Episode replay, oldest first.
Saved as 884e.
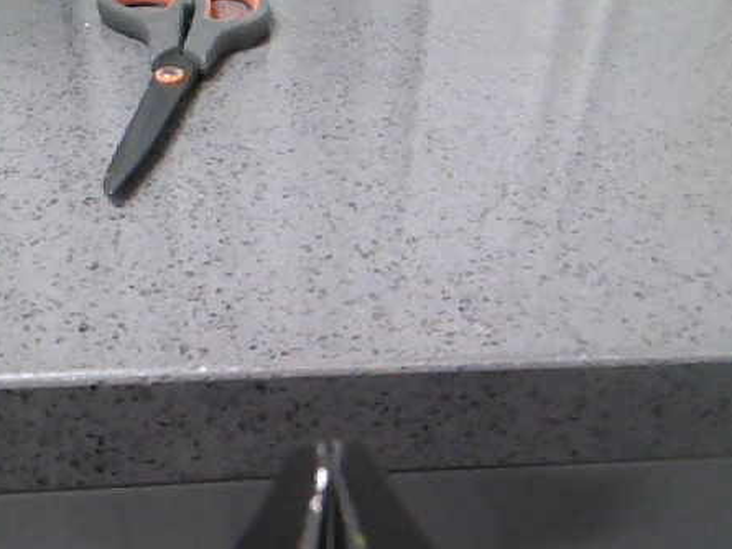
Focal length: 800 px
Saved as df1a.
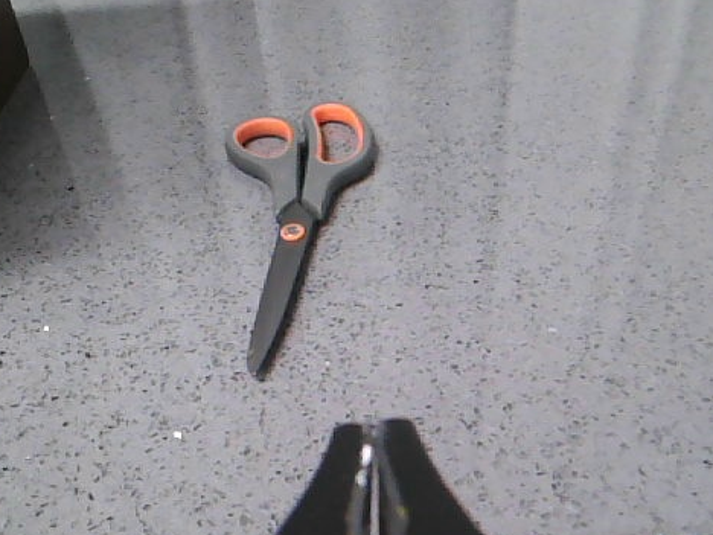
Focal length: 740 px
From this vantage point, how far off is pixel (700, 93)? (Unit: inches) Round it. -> The distance from the camera to pixel (700, 93) is 17 in.
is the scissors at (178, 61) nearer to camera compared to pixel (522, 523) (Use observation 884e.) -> no
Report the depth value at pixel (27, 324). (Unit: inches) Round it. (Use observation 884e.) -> The picture puts pixel (27, 324) at a depth of 8 in.
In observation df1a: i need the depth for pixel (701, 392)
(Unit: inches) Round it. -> Relative to the camera, pixel (701, 392) sits at a depth of 10 in.
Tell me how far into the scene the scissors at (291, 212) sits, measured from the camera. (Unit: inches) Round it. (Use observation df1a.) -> The z-distance from the camera to the scissors at (291, 212) is 14 in.
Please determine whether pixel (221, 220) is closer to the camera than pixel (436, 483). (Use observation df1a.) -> no
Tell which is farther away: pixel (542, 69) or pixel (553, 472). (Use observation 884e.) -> Of pixel (542, 69) and pixel (553, 472), the more distant from the viewpoint is pixel (542, 69).
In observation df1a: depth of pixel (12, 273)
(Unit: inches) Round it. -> Along the camera's viewing axis, pixel (12, 273) is 13 in out.
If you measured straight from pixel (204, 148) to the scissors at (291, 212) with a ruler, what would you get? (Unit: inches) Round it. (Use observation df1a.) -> The direct distance between pixel (204, 148) and the scissors at (291, 212) works out to 4 in.
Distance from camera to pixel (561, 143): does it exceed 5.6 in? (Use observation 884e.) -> yes
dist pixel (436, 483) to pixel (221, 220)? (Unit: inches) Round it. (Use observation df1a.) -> In the real scene, pixel (436, 483) and pixel (221, 220) are separated by 11 in, point to point.
